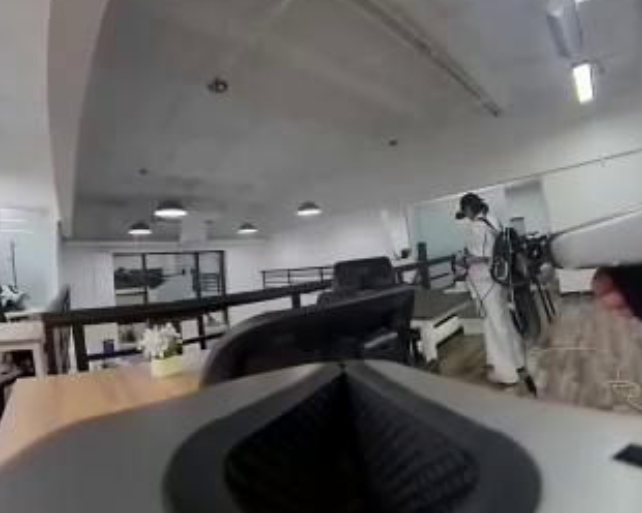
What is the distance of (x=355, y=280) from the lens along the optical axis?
5.239 feet

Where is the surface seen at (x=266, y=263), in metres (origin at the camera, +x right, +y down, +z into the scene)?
(-1.046, 0.148, 5.945)

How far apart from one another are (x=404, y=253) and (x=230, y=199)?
3.561 m

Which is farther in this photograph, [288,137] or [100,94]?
[288,137]

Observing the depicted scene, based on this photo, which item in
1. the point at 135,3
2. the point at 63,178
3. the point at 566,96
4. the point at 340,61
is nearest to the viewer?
the point at 135,3

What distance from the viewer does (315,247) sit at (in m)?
5.688

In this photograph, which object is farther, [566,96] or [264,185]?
[264,185]

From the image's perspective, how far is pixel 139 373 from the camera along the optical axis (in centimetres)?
118.4

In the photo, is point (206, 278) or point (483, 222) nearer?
point (483, 222)

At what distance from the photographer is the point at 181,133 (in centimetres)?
412.5

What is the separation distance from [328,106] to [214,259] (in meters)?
3.620

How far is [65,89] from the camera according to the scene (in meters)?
1.255

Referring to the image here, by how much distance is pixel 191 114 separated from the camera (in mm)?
3722

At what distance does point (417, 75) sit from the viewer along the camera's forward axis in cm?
344.7

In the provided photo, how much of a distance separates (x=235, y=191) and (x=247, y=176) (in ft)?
1.350

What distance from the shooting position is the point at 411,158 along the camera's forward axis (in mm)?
5346

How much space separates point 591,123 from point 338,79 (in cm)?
396.5

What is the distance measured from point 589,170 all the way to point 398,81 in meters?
3.285

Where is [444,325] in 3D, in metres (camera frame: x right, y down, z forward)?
(1.443, 0.843, 3.550)

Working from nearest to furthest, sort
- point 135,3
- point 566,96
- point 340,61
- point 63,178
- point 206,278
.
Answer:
1. point 135,3
2. point 63,178
3. point 340,61
4. point 566,96
5. point 206,278

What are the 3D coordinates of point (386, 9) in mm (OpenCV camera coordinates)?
(563, -2117, 2151)

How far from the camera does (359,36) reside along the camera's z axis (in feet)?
8.746

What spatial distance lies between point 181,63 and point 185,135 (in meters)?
1.599
